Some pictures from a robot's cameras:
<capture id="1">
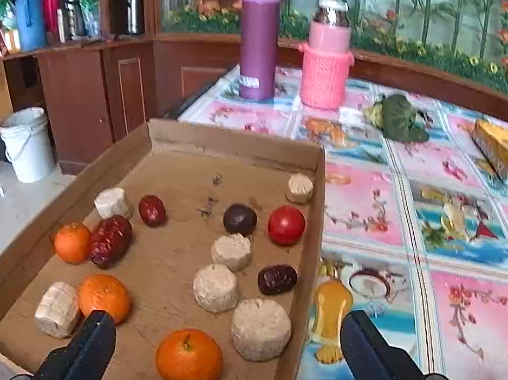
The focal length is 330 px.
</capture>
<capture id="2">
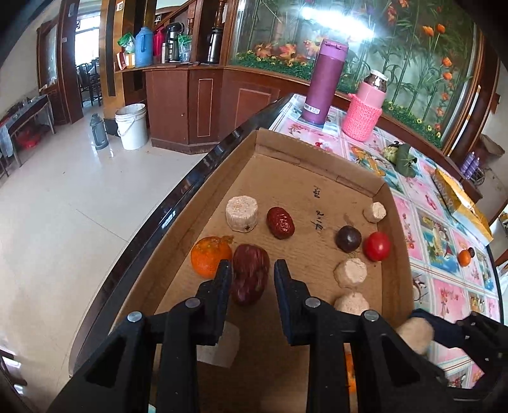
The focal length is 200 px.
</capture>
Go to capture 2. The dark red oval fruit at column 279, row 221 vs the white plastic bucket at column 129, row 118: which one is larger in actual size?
white plastic bucket
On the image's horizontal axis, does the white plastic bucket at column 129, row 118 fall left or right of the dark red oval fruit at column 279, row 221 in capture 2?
left
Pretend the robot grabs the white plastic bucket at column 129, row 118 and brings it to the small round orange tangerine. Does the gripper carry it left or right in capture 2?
right
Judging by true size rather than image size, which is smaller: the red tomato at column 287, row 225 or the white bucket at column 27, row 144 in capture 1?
red tomato
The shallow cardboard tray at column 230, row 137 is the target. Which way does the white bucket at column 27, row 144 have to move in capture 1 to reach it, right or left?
right
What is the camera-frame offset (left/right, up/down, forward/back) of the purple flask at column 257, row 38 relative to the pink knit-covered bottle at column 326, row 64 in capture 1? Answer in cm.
10.7 left; 4.9 up; 1.1 forward
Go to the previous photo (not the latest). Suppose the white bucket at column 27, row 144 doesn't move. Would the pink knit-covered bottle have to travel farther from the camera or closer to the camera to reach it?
farther
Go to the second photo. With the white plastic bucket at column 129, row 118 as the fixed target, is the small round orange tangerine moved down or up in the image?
up
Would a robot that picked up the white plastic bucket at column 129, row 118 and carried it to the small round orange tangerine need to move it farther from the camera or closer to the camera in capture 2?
closer
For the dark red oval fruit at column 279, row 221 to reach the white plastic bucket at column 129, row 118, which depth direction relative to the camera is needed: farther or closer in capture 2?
farther
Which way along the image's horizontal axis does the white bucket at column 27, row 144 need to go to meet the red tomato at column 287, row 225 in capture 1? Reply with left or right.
right
